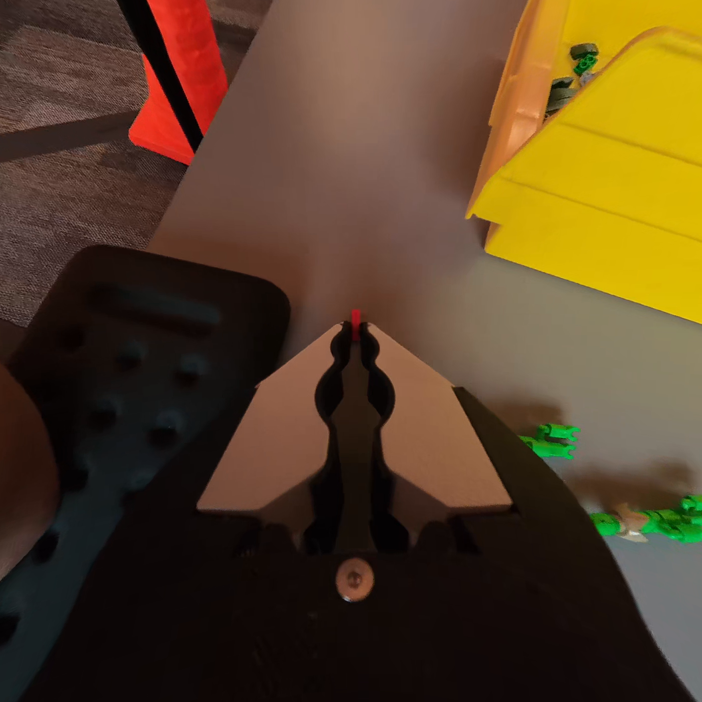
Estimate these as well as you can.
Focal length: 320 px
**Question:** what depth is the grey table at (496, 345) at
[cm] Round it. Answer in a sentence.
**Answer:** The camera is 16 cm from the grey table at (496, 345).

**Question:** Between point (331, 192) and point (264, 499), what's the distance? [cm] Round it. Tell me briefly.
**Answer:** About 16 cm.

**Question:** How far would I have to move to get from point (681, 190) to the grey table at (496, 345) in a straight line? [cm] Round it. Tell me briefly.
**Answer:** About 8 cm apart.

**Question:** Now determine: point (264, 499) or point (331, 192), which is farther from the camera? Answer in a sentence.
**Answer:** The farther one is point (331, 192).

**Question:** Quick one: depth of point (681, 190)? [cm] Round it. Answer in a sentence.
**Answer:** It's roughly 10 cm from the lens.

